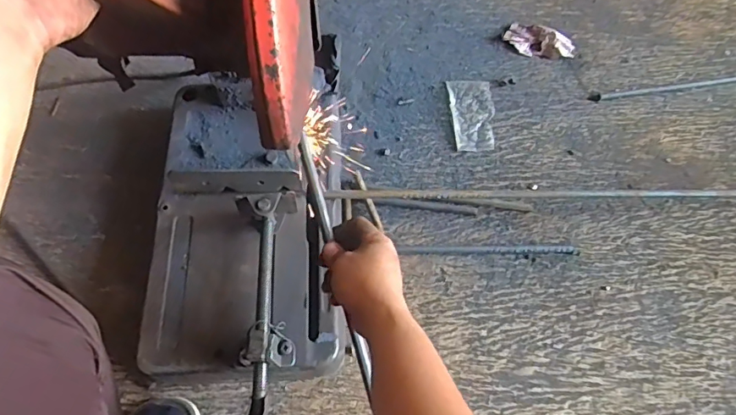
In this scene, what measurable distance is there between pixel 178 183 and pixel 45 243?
24.8 centimetres

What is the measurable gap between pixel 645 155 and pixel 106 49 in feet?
2.643

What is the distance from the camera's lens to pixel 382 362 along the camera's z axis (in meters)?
0.403

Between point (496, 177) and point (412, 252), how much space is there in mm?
192

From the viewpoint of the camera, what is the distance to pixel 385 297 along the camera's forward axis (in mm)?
426

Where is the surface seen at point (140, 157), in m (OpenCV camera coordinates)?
(-0.371, -0.082, 0.817)

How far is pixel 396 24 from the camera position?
37.41 inches

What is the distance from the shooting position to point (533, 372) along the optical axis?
69.7 cm

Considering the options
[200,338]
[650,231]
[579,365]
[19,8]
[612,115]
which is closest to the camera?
[19,8]

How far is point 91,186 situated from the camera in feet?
2.618

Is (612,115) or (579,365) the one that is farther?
(612,115)

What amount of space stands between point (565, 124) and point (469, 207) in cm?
23.9

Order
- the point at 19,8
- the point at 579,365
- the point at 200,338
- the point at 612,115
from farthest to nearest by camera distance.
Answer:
the point at 612,115
the point at 579,365
the point at 200,338
the point at 19,8

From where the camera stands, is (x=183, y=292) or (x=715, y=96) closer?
(x=183, y=292)

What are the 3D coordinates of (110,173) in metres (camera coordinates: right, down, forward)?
(-0.416, -0.055, 0.809)

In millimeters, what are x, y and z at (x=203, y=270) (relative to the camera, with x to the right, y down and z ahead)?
(-222, 85, 675)

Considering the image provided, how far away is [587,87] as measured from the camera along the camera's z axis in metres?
0.897

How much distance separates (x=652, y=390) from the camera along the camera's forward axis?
693 mm

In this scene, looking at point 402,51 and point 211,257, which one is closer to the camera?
point 211,257

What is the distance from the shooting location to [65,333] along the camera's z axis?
0.334 meters

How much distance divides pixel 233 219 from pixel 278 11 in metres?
0.414

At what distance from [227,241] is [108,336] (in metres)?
0.222

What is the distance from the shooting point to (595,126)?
2.823 feet
